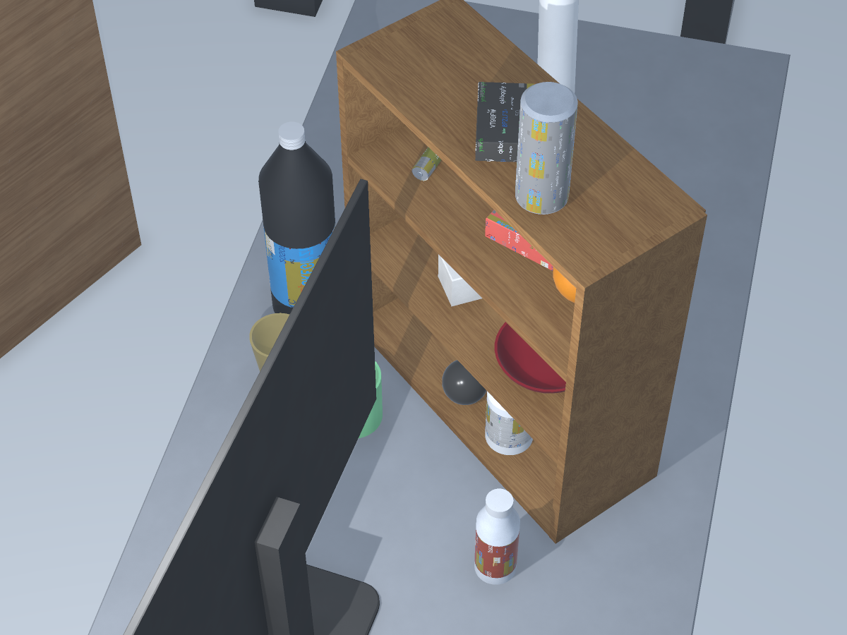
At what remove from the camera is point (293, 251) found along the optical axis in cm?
203.0

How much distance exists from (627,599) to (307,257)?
558 mm

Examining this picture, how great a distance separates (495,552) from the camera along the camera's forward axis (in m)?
1.857

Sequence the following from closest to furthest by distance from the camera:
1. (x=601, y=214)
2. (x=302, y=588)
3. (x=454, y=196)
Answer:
(x=601, y=214)
(x=302, y=588)
(x=454, y=196)

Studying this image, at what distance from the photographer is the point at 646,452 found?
1.936m

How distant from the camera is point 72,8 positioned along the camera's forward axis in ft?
9.253

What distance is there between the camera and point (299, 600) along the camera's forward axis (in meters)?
1.752

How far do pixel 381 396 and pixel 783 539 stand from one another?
3.793 ft

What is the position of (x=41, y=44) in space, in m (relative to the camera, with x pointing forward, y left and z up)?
(2.805, 0.639, 0.457)

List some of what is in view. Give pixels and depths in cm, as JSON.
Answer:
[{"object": "bottle", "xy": [294, 214], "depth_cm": 197.7}]

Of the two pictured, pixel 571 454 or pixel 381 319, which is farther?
pixel 381 319

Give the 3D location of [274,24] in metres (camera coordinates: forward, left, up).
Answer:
(3.757, 0.334, 0.657)

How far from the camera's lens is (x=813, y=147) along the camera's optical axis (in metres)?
3.512

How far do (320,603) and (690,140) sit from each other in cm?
88.9

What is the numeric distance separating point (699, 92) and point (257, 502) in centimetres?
110.7

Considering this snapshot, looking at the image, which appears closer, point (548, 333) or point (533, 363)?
point (548, 333)

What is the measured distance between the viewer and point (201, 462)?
201.7 centimetres

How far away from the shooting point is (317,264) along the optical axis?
1.606m
